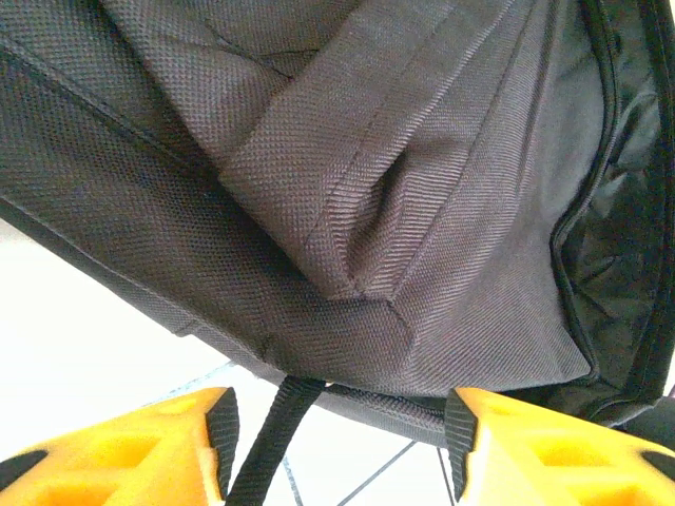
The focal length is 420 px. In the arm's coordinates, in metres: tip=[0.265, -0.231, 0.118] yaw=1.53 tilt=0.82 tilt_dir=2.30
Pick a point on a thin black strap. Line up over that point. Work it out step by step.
Thin black strap: at (296, 394)
Spot straight below the gripper: (312, 396)
Offset right in the picture ≈ -0.004 m
Offset up in the picture ≈ 0.001 m
Picture right, in the arm's axes = (cos(yaw), sin(yaw)) = (cos(1.53), sin(1.53)) = (0.041, 0.999)
Picture up, in the arm's axes = (-sin(yaw), cos(yaw)) = (-0.999, 0.041)
Move = offset right * picture right + offset up * picture up = -0.004 * (0.041, 0.999) + 0.001 * (-0.999, 0.041) = (-0.001, -0.004) m
Goal = tip + move = (0.265, -0.231) + (-0.001, -0.004) = (0.264, -0.235) m
Length of the move = sqrt((-0.001)^2 + (-0.004)^2) = 0.004 m
Lined up to begin with (within 0.02 m)? 0.004 < 0.02, so yes
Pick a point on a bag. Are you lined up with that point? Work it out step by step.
Bag: at (399, 202)
Spot straight below the gripper: (312, 396)
Offset right in the picture ≈ 0.021 m
Offset up in the picture ≈ 0.050 m
Picture right, in the arm's axes = (cos(yaw), sin(yaw)) = (cos(1.53), sin(1.53)) = (0.041, 0.999)
Picture up, in the arm's axes = (-sin(yaw), cos(yaw)) = (-0.999, 0.041)
Move = offset right * picture right + offset up * picture up = 0.021 * (0.041, 0.999) + 0.050 * (-0.999, 0.041) = (-0.049, 0.023) m
Goal = tip + move = (0.265, -0.231) + (-0.049, 0.023) = (0.216, -0.208) m
Length of the move = sqrt((-0.049)^2 + 0.023^2) = 0.054 m
Lined up (within 0.02 m)? 0.054 >= 0.02, so no
